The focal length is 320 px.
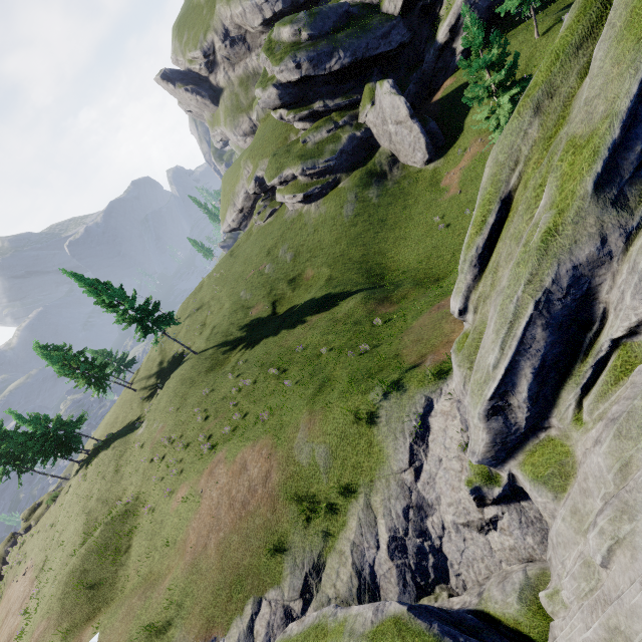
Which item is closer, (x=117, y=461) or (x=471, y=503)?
(x=471, y=503)

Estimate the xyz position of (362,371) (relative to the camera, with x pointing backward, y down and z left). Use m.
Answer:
(-18.08, 2.85, -2.34)

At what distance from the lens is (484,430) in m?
8.20

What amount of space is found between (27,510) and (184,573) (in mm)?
46275

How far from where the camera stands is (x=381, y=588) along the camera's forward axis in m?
12.2

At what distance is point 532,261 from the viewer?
614 cm

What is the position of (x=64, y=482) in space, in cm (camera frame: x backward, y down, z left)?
(-7231, 3627, 5774)

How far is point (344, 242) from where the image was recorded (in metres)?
36.1

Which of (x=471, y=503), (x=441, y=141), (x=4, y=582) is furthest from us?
(x=4, y=582)

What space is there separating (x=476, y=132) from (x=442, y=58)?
11465 mm

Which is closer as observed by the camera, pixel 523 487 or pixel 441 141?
pixel 523 487

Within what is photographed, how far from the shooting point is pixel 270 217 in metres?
51.2

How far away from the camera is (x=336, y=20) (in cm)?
3469

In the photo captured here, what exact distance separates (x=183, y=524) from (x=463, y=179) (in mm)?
34420

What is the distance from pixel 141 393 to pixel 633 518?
52477 millimetres

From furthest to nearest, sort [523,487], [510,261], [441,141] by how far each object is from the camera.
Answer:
[441,141], [523,487], [510,261]

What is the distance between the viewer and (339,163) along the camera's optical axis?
3966 centimetres

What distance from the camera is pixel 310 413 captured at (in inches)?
685

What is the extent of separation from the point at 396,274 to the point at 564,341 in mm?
23279

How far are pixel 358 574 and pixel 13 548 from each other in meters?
56.8

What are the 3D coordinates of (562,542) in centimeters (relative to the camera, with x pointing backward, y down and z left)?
(-748, 515, -562)

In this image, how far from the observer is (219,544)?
1653cm
